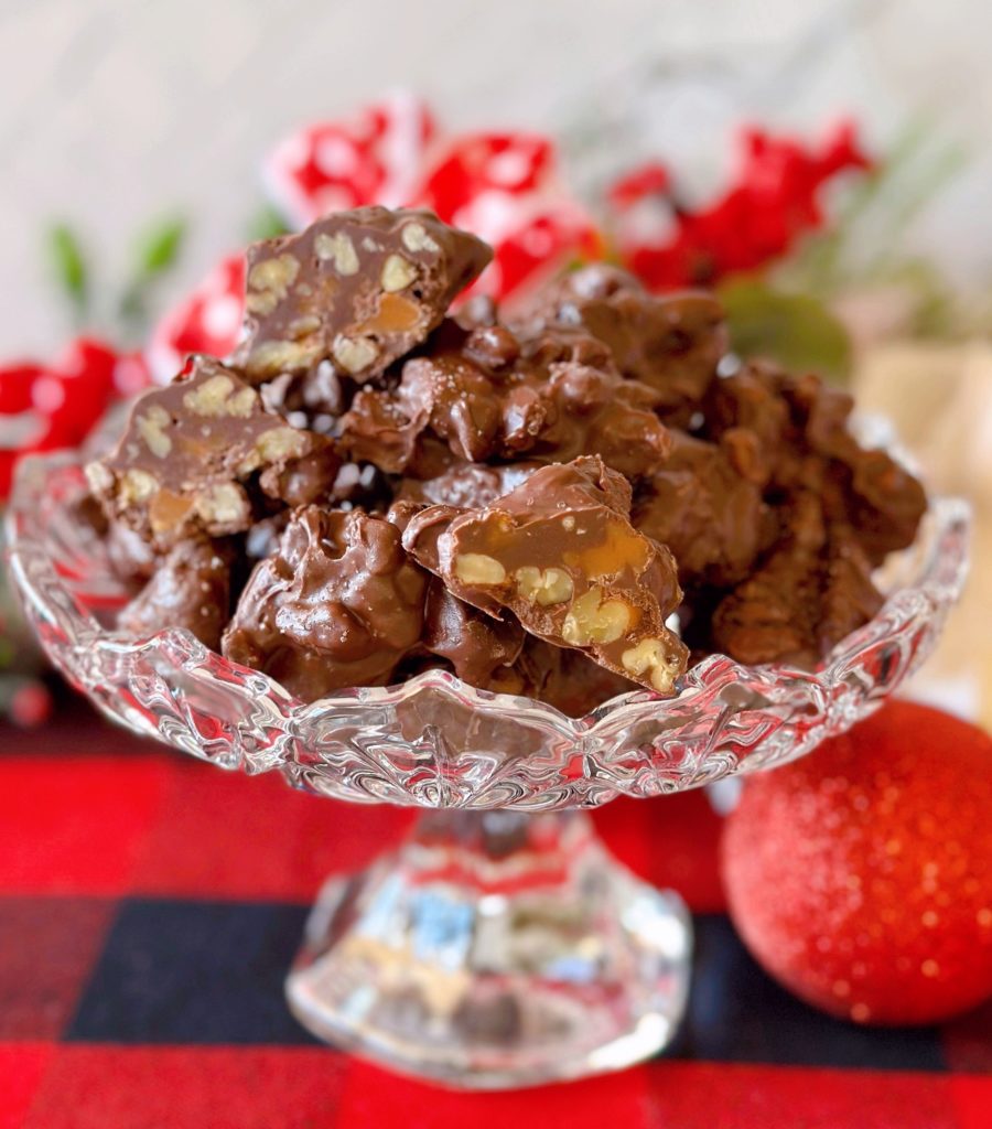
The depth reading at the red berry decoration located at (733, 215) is 56.0 centimeters.
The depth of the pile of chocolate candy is 34.6 centimeters.
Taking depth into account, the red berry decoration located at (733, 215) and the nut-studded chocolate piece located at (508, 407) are 23.8 centimeters apart.
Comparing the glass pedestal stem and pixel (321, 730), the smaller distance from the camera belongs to pixel (321, 730).
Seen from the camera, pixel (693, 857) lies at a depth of 46.8 centimeters.
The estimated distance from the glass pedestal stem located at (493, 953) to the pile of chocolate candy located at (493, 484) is 13.2 centimeters.
